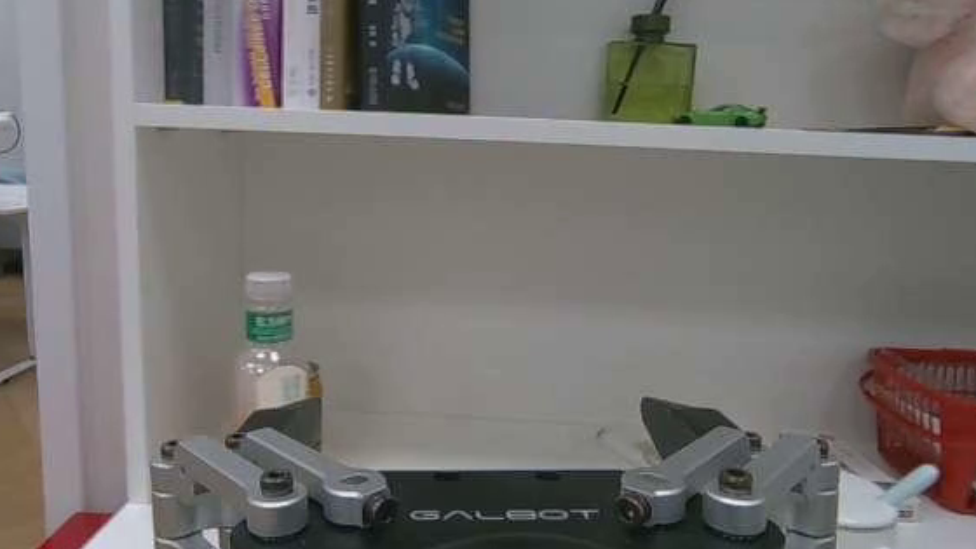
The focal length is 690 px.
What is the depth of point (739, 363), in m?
0.79
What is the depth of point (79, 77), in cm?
78.6
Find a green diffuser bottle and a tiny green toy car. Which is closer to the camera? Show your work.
Green diffuser bottle: pixel (650, 70), depth ~ 70.3 cm
Tiny green toy car: pixel (755, 121), depth ~ 55.3 cm
Depths: 55.3 < 70.3
Closer: tiny green toy car
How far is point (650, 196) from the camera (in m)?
0.76
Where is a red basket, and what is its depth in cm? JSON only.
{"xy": [938, 399], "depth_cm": 62.6}
